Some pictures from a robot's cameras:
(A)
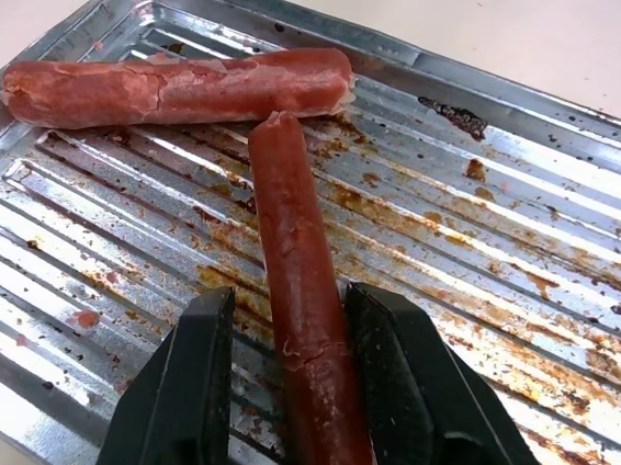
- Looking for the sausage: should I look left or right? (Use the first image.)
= left
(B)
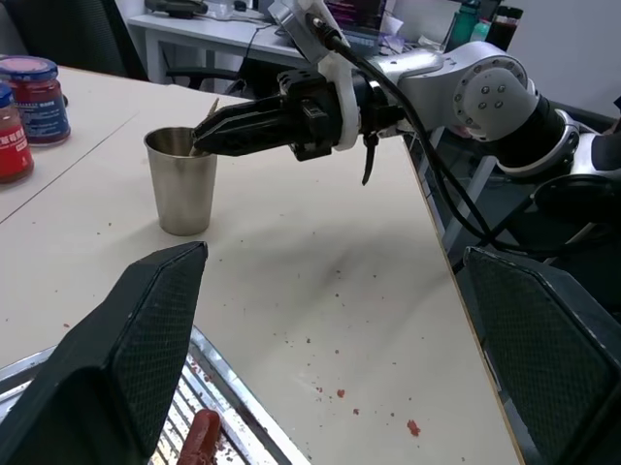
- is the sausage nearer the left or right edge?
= left
